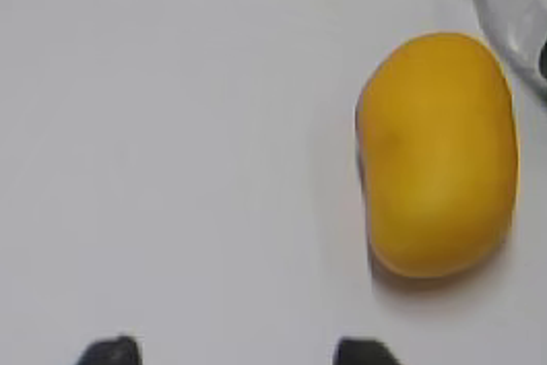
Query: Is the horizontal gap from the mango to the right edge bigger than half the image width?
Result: no
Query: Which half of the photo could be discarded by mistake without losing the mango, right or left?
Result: left
